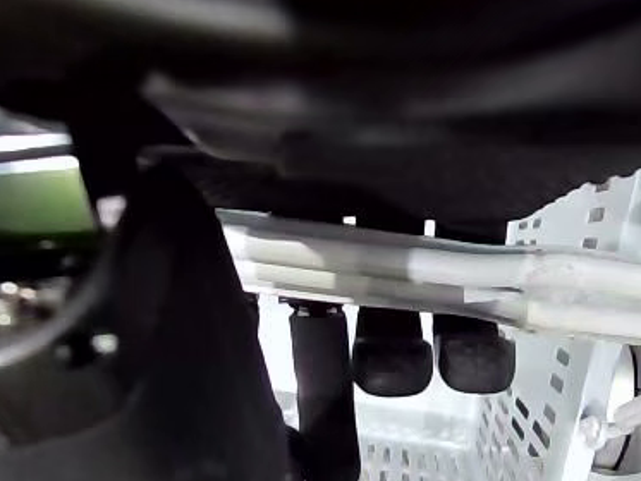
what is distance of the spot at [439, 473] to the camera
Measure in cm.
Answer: 36.2 centimeters
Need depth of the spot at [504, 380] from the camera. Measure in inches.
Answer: 4.6 inches
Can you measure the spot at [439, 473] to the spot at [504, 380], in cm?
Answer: 28.5 centimeters
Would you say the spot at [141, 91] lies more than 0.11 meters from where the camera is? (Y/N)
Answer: N
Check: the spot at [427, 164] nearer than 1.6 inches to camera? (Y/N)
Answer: N
